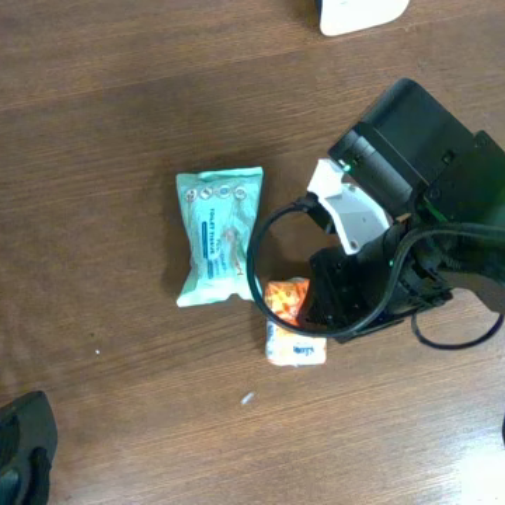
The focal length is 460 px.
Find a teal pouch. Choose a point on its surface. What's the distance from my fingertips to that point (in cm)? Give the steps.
Where the fingertips would meet: pixel (279, 414), depth ≈ 9.5 cm
Teal pouch: pixel (220, 191), depth ≈ 39.4 cm
Ahead = object depth - fingertip depth = 39.4 - 9.5 = 29.9 cm
Right of the fingertips ≈ -5.4 cm
Down from the fingertips ≈ -8.7 cm
Straight-line distance = sqrt(ahead^2 + right^2 + down^2) = sqrt(29.9^2 + (-5.4)^2 + (-8.7)^2) = 31.6 cm
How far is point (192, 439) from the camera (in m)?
0.415
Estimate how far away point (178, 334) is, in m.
0.422
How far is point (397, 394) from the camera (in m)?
0.430
